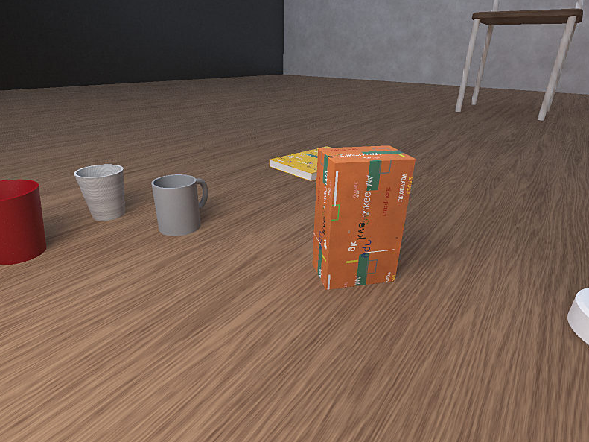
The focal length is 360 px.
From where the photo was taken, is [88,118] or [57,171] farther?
[88,118]

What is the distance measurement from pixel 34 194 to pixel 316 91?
8.166 feet

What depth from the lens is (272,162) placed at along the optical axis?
3.025ft

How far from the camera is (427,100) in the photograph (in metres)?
2.310

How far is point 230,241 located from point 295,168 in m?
0.354

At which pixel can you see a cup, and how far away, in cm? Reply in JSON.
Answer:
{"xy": [103, 190], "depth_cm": 59.5}

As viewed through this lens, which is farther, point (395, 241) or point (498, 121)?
point (498, 121)

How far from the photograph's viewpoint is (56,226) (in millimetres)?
600

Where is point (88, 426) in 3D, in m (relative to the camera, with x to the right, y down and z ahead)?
(-0.166, 0.165, 0.286)

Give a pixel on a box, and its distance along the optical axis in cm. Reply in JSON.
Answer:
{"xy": [360, 214], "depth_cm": 41.9}

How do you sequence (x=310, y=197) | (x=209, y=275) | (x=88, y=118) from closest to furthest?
(x=209, y=275) → (x=310, y=197) → (x=88, y=118)

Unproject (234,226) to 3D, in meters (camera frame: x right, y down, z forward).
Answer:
(-0.104, 0.009, 0.616)

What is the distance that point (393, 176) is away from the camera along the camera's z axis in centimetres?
40.7

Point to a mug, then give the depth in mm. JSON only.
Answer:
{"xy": [178, 203], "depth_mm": 557}

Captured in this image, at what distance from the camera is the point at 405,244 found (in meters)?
0.571

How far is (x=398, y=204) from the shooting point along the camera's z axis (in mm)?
425

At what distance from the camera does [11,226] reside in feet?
1.542

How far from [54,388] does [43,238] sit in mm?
285

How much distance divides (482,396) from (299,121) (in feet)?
4.513

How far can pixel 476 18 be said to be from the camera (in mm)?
1718
